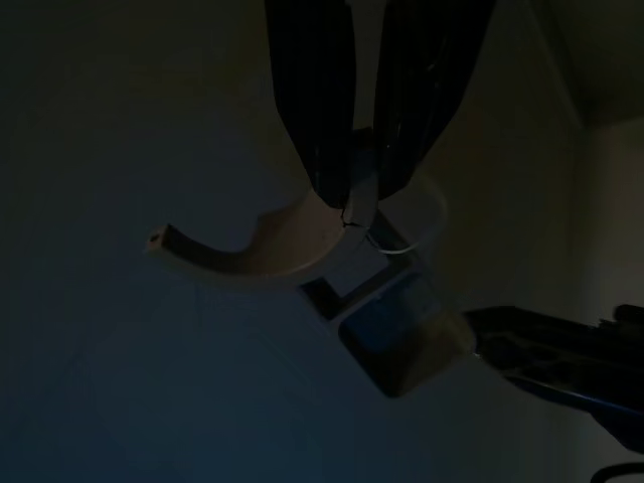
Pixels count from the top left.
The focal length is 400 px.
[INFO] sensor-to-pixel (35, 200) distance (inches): 7.4
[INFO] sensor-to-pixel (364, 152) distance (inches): 3.3
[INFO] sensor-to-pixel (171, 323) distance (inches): 8.8
